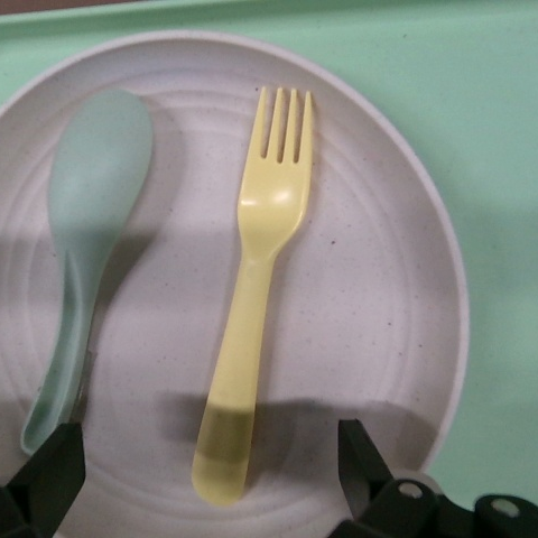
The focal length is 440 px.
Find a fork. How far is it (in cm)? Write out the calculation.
Location: (253, 291)
Edges: (214, 505), (294, 88)
Size in the image = √((294 - 214)² + (505 - 88)²) = 425 px
Real size ≈ 15.8 cm
Depth = focal length × real size / size in the image = 440 × 15.8 / 425 = 16.4 cm
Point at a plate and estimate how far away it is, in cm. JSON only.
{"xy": [383, 336], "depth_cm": 15.9}
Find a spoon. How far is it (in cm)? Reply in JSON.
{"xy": [86, 248], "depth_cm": 15.6}
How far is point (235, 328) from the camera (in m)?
0.16
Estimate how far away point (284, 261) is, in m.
0.16
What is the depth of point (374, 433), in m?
0.16
